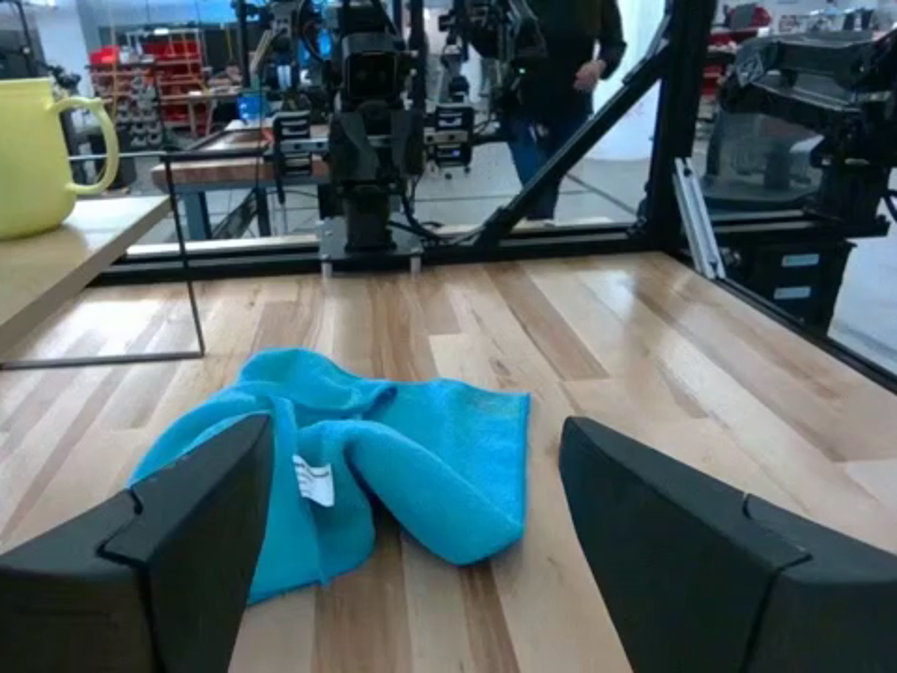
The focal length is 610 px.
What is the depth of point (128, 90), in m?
4.846
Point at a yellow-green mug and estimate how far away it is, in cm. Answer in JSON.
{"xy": [6, 111], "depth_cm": 34.8}
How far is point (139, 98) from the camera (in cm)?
486.2
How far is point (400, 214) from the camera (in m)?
0.761
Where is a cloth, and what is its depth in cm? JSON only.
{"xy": [393, 449], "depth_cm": 30.6}
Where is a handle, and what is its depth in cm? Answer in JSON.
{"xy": [105, 129], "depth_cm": 38.3}
